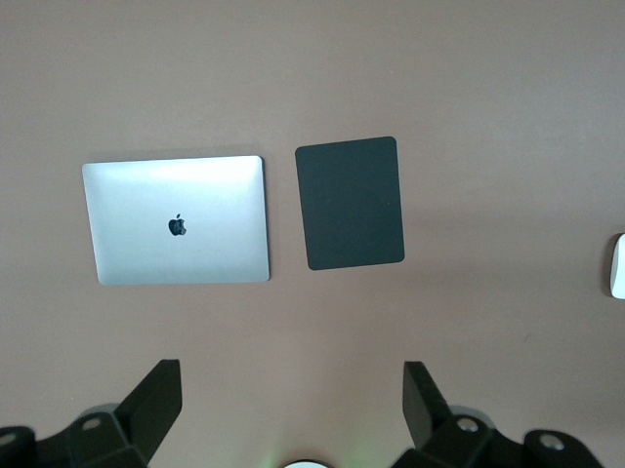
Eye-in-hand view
Operator: At what distance from the camera does the point at 79,264 appear, in inches?
Robot: 26.3 inches
Operator: What's the depth of the point at 561,36 in this frame, in inches?
Robot: 22.6 inches
Operator: What's the distance between the point at 462,185 and the point at 82,214, in inches?
Robot: 25.5 inches
Operator: Checking: how far is the point at 607,441 from my camera right now, in inches?
Robot: 27.1 inches
Operator: I want to know how far the point at 394,436 is from the camera. In inches, please.
Robot: 27.7 inches
Operator: Compute the depth of the point at 573,321 in camera coordinates. In inches, please.
Robot: 25.7 inches
Operator: In this picture, how far from the camera is the point at 462,185, in inches?
Robot: 24.4 inches
Operator: Tell me the distance from the viewpoint to the point at 82,214. In inches, please.
Robot: 25.6 inches
